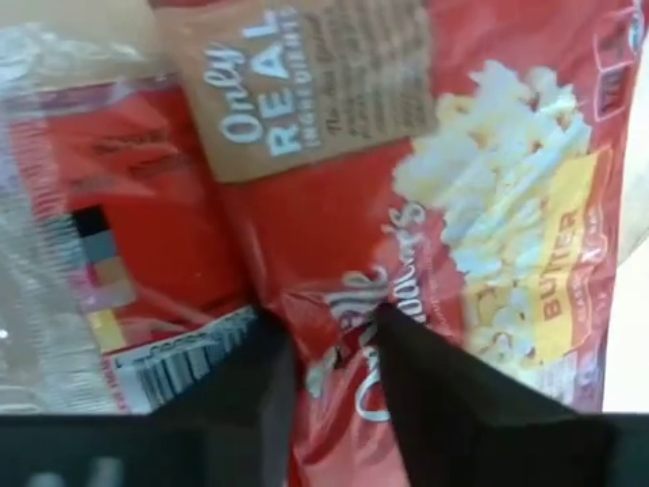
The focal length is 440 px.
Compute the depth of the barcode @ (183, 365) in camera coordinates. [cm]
8.7 centimeters
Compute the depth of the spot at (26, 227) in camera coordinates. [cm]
7.1 centimeters
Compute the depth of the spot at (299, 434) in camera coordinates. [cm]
9.9 centimeters
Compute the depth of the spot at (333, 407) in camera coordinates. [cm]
10.0 centimeters
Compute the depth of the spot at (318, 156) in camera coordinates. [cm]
7.9 centimeters
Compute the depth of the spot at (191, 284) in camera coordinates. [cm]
8.3 centimeters
